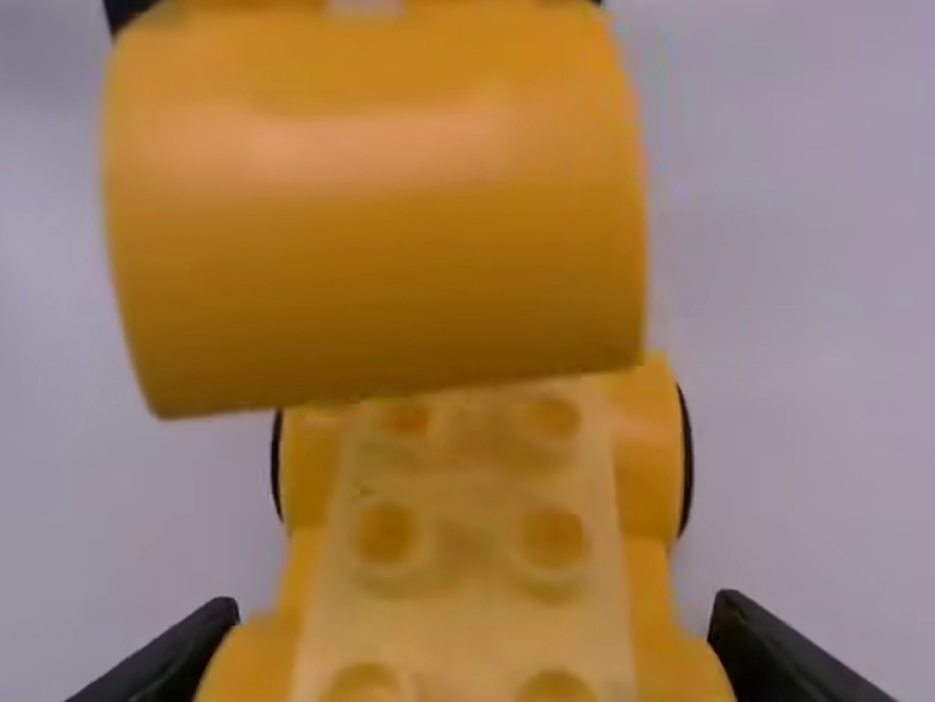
**does the curved block at (378, 214) fall within 6 in of gripper tips
1: Yes
2: No**
1

